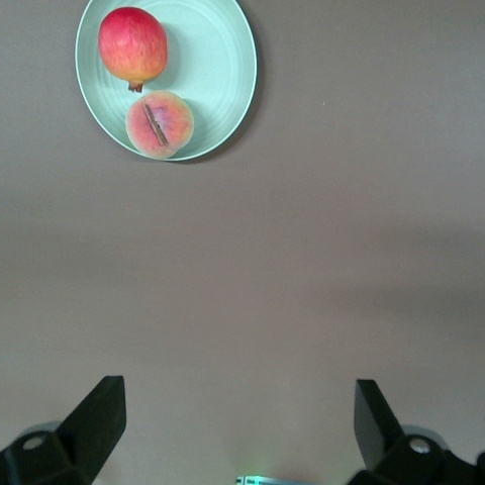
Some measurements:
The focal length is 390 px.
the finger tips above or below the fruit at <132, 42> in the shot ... Below
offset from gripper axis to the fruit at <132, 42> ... Left 0.141 meters and up 0.254 meters
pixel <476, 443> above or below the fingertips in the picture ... Below
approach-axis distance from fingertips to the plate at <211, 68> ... 0.365 meters
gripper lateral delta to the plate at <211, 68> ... Left 0.059 meters
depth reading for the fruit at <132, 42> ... 0.439 meters
